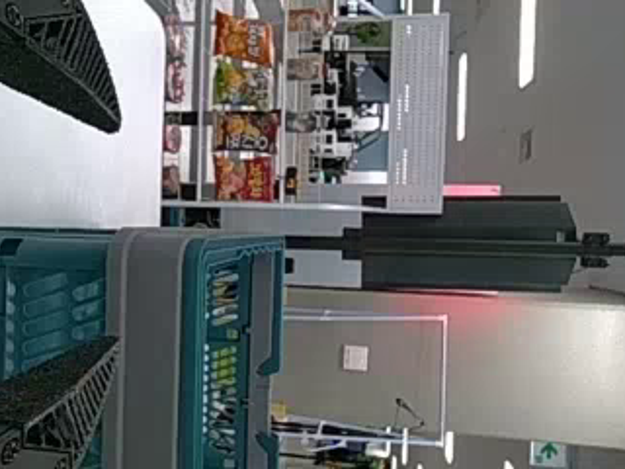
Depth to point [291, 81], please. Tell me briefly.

Depth: 1.4 m.

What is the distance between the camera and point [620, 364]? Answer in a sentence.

It's about 2.1 m away.

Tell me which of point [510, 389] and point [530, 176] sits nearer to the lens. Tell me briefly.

Point [510, 389], it seems.

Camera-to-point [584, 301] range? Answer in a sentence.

It's about 2.2 m away.

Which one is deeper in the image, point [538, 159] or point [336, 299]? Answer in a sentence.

Point [538, 159] is deeper.

